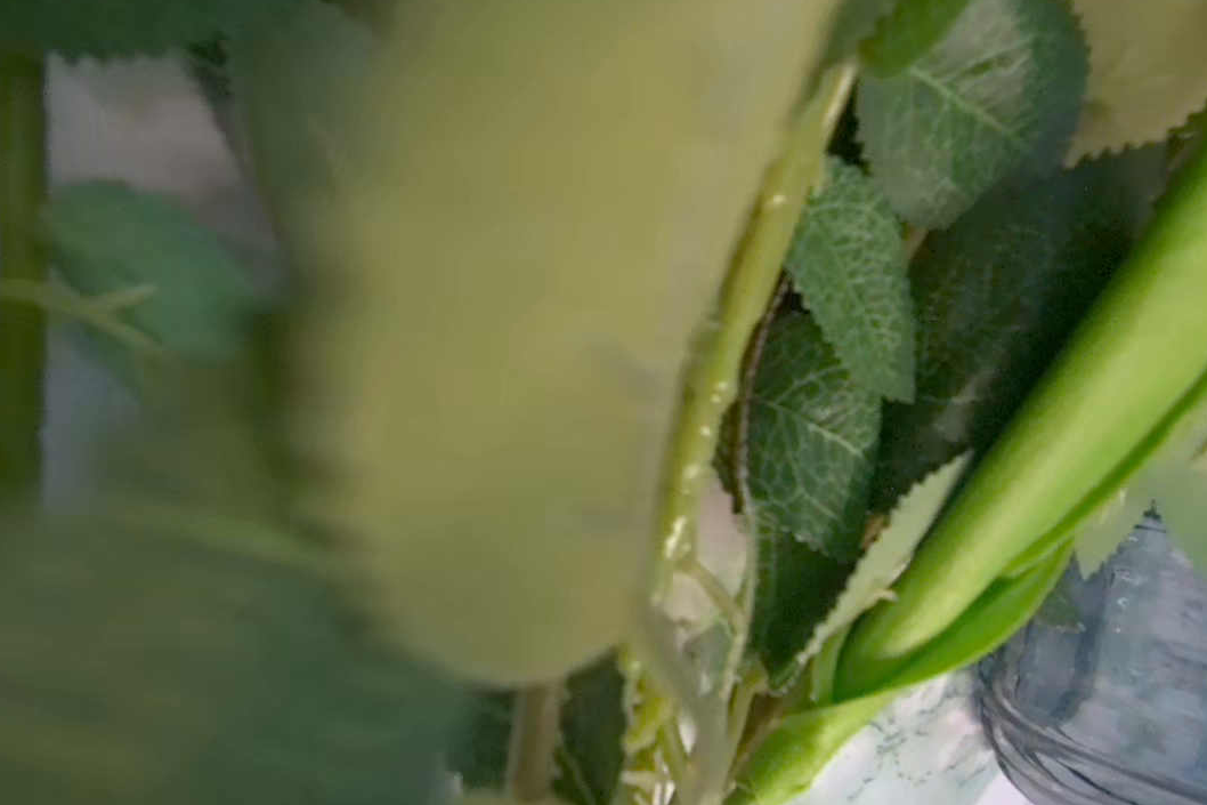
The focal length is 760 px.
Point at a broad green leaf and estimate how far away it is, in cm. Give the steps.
Pixel: (978, 110)
Endpoints: (934, 47), (1035, 172)
Apparent size = √((1035 - 934)² + (172 - 47)²) = 161 px
Physical size ≈ 2.1 cm
Distance = focal length · physical size / apparent size = 760 · 2.1 / 161 = 9.9 cm
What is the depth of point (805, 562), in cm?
11.5
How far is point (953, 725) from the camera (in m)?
0.227
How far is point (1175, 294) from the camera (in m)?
0.094
